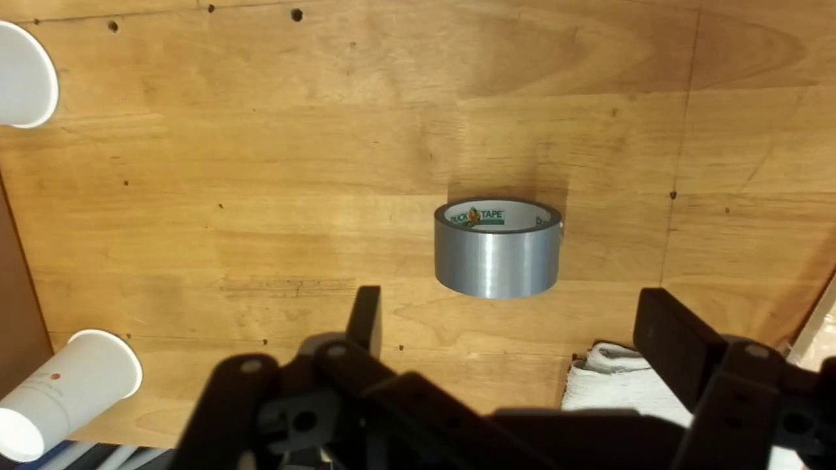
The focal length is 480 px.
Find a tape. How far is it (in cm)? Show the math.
Location: (496, 266)
Endpoints: (434, 248), (559, 248)
Span in the image = 559 - 434 = 125 px
Real span ≈ 8.9 cm
Distance from the camera = focal length · real span / span in the image = 480 · 8.9 / 125 = 34.2 cm
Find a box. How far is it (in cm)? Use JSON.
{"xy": [16, 307], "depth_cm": 49.0}
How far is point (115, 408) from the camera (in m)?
0.564
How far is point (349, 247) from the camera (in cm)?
43.5
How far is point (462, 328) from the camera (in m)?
0.449
